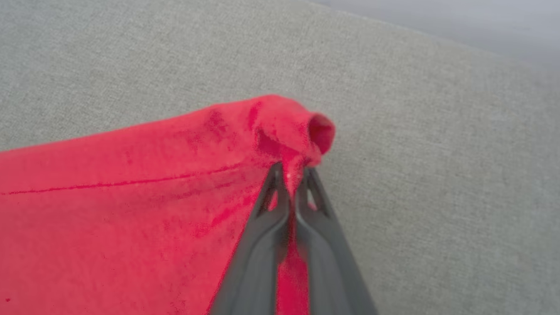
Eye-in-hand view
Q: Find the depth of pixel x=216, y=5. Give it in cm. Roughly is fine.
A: Pixel x=216, y=5 sits about 28 centimeters away.
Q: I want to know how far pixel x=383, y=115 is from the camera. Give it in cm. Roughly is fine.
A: I'd estimate 22 centimeters.
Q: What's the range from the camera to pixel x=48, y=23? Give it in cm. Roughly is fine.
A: That's 27 centimeters.
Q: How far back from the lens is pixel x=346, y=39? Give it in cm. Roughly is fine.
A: Roughly 26 centimeters from the viewpoint.
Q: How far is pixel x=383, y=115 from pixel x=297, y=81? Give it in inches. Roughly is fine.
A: Just about 3 inches.
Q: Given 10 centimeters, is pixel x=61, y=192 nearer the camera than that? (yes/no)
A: No.
